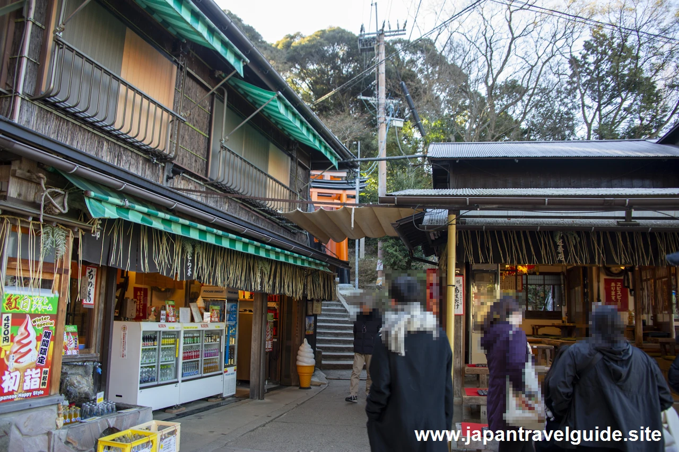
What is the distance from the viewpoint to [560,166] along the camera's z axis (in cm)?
977

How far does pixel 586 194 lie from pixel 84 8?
6685 millimetres

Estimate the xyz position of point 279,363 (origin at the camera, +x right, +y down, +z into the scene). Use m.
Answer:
(-1.66, 3.81, 12.73)

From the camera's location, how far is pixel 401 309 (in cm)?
327

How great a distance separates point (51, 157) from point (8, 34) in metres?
1.56

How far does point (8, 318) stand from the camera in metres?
4.54

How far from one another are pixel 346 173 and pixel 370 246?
16.0 meters

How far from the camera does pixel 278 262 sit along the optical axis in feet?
33.8

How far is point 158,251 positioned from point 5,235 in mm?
2063

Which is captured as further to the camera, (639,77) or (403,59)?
(403,59)

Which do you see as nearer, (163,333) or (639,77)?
(163,333)

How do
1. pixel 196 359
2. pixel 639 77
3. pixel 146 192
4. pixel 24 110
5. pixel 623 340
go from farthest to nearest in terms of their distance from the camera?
pixel 639 77
pixel 196 359
pixel 146 192
pixel 24 110
pixel 623 340

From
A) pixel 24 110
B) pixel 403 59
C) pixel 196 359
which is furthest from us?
pixel 403 59

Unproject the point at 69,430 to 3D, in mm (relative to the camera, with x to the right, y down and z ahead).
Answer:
(-2883, 2178, 4895)

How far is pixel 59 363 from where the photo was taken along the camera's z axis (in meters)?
5.05

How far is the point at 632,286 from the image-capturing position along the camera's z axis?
10453 mm

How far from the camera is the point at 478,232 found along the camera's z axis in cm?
852

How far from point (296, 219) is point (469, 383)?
4.79 metres

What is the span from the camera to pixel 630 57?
79.3ft

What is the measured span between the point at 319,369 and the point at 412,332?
479 inches

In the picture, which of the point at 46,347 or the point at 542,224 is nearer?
the point at 46,347

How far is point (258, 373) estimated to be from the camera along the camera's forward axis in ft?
33.7

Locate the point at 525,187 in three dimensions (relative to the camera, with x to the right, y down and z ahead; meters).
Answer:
(3.94, -0.82, 9.73)
